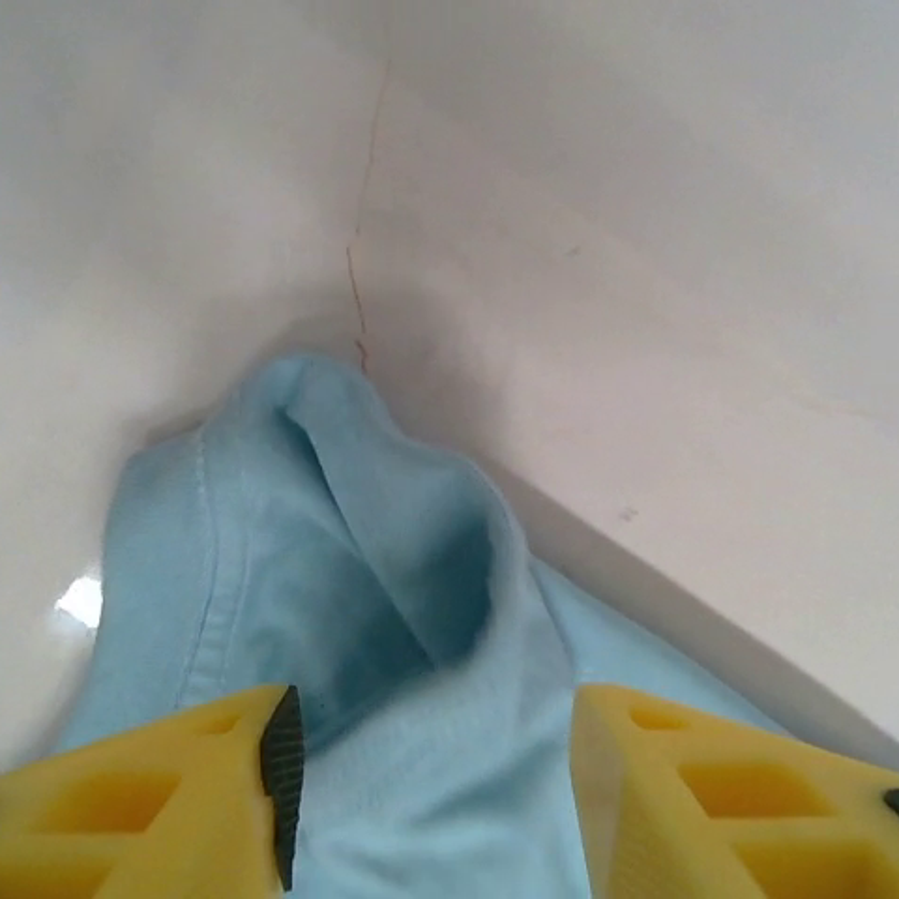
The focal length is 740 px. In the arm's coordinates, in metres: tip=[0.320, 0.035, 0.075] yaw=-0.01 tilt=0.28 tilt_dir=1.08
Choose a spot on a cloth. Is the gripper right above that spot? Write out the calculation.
Cloth: pixel (366, 544)
Where the gripper would land: (400, 585)
Gap right in the image: about -0.006 m
Gap up in the image: about 0.008 m
Image right, in the arm's axes = (cos(yaw), sin(yaw)) = (cos(-0.01), sin(-0.01)) = (1.000, -0.010)
Image up, in the arm's axes = (-sin(yaw), cos(yaw)) = (0.010, 1.000)
Move = gap right * image right + gap up * image up = -0.006 * (1.000, -0.010) + 0.008 * (0.010, 1.000) = (-0.006, 0.008) m
New position = tip + move = (0.320, 0.035) + (-0.006, 0.008) = (0.314, 0.043) m
Distance to move = sqrt((-0.006)^2 + 0.008^2) = 0.010 m
Lined up (within 0.02 m)? 0.010 < 0.02, so yes
